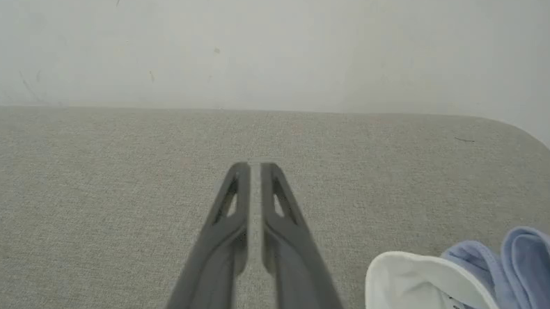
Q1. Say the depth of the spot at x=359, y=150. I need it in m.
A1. The depth is 0.39 m.

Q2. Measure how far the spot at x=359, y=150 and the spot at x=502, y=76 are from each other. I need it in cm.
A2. About 34 cm.

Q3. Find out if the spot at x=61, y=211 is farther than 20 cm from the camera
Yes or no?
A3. Yes

